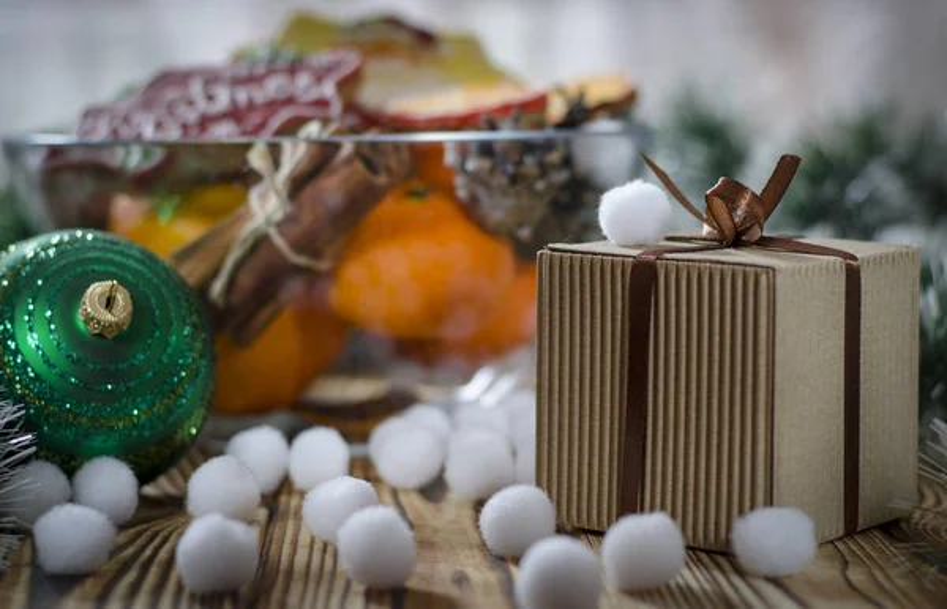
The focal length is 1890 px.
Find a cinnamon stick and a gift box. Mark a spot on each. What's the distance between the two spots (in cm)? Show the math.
Cinnamon stick: at (311, 231), depth ~ 65.9 cm
Gift box: at (729, 384), depth ~ 53.9 cm
Gap in the image plane ~ 13.8 cm
Depth gap = 65.9 - 53.9 = 12.0 cm
Total distance = sqrt(gap in the image plane**2 + depth gap**2) = sqrt(13.8**2 + 12.0**2) = 18.3 cm
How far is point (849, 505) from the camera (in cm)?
56.6
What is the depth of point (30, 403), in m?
0.58
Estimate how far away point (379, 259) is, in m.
0.66
